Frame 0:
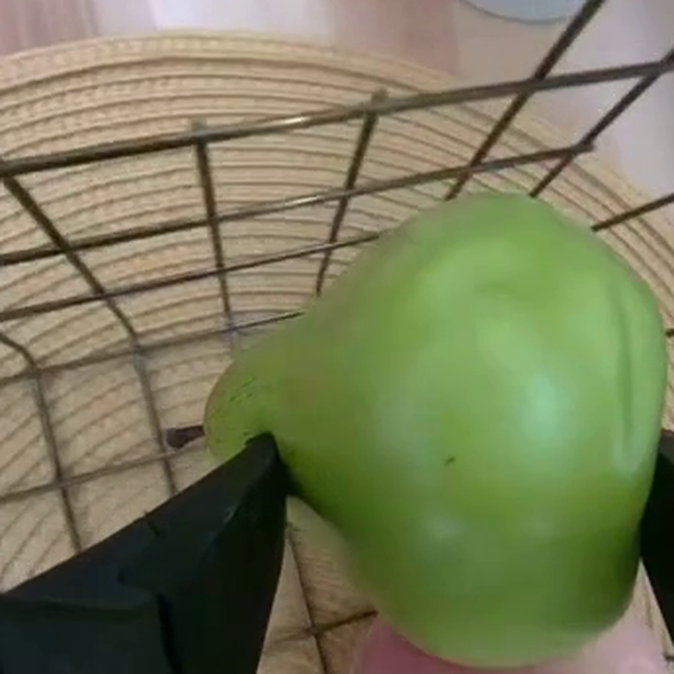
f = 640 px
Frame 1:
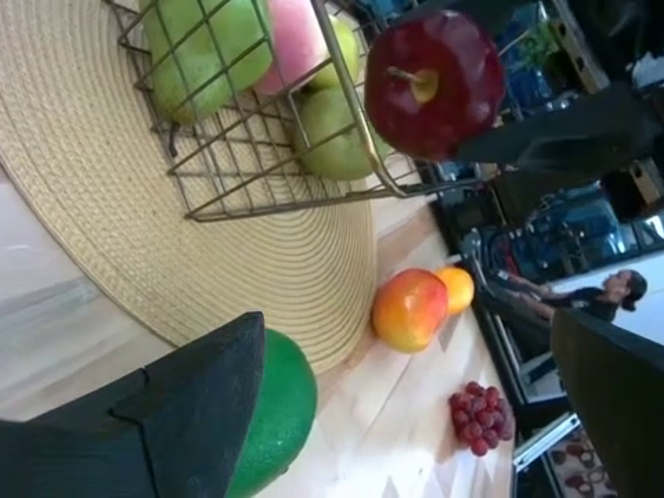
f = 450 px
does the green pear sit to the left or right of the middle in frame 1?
left

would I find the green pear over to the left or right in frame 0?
right

